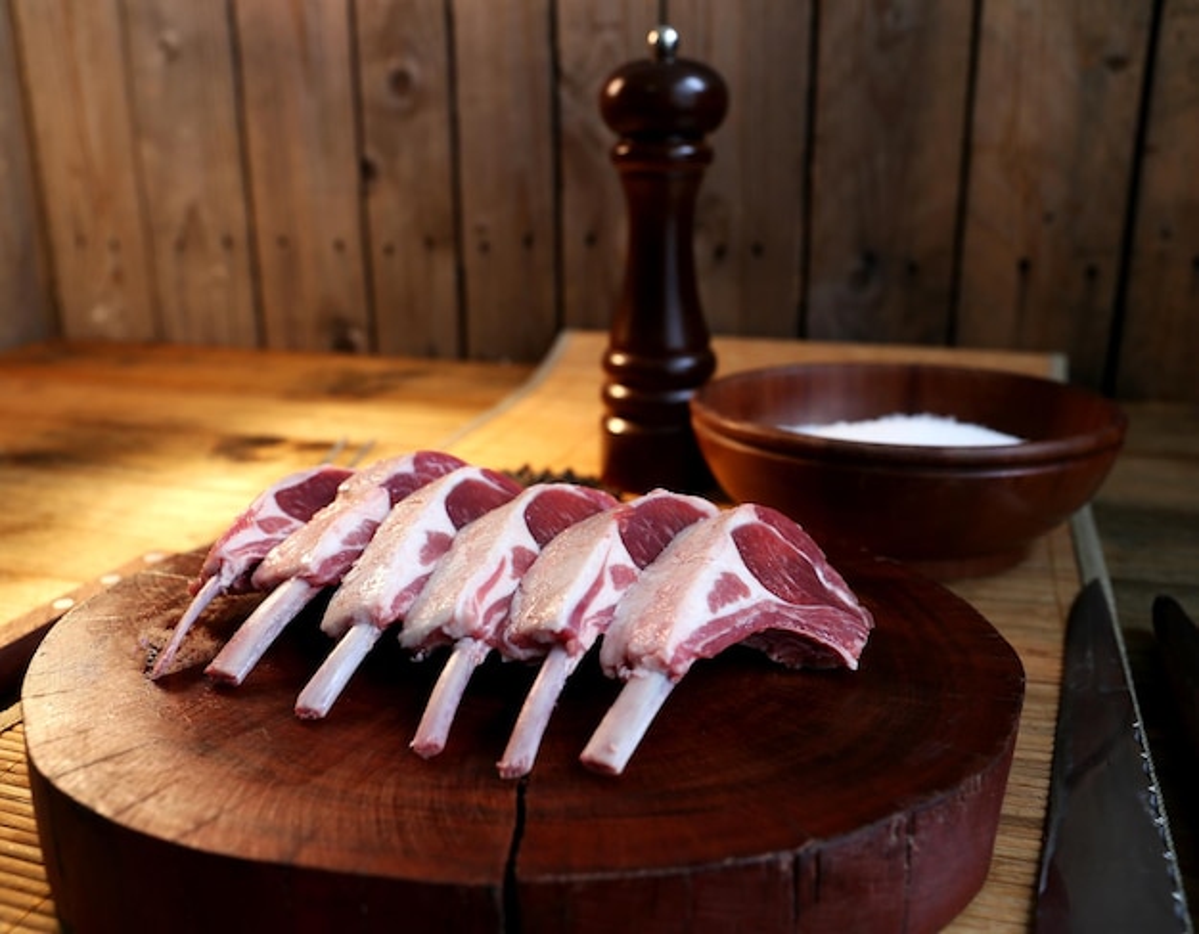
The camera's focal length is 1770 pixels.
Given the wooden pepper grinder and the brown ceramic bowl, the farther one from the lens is the wooden pepper grinder.
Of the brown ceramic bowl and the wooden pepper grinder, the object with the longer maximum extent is the wooden pepper grinder.
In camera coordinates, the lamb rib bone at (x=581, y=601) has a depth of 58.3 centimetres.
